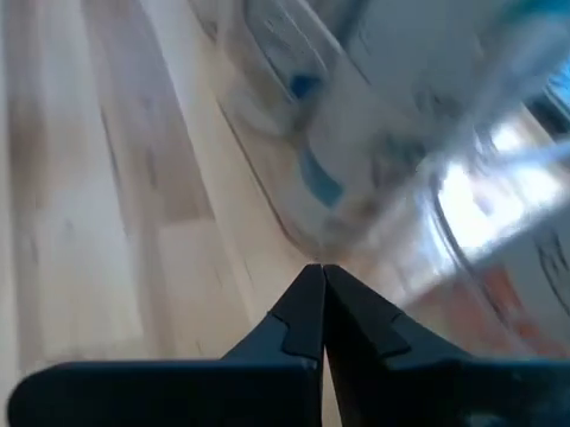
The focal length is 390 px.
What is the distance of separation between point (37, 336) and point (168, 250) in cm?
6.0

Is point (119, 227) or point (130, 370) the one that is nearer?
point (130, 370)

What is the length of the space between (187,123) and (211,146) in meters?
0.021

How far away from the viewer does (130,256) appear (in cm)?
17.4

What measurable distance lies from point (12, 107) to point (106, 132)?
4.7 centimetres

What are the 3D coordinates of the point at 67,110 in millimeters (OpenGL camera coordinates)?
(-118, 55, -208)

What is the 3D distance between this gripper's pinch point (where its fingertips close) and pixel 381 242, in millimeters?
120

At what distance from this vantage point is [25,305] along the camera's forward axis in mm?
152

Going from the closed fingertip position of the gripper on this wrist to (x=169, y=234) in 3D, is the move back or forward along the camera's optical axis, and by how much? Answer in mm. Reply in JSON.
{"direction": "forward", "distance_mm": 77}

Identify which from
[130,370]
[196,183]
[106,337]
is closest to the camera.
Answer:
[130,370]

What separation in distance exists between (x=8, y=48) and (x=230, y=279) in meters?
0.187

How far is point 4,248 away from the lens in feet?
0.528

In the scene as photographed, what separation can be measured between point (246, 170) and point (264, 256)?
0.055 meters

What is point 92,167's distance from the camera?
193 millimetres

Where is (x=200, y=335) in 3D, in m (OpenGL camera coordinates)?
(-0.036, -0.052, -0.165)

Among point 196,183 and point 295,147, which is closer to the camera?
point 196,183

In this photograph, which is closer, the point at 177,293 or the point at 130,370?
the point at 130,370

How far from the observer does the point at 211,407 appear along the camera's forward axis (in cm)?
3.5

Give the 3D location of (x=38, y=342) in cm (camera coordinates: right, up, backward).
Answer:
(-9.4, -4.9, -14.6)

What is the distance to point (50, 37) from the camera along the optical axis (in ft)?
0.769

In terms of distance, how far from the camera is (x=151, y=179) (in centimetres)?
19.9

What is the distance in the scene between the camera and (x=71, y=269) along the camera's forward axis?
164mm

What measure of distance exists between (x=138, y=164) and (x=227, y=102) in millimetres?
75

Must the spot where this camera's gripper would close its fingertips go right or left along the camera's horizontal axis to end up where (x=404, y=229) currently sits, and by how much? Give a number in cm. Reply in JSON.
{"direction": "right", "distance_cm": 5.9}

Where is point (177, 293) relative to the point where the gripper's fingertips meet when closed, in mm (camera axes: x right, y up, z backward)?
(-60, -17, -62)

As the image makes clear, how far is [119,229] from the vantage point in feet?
0.590

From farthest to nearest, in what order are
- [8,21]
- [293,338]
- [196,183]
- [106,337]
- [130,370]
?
[8,21] → [196,183] → [106,337] → [293,338] → [130,370]
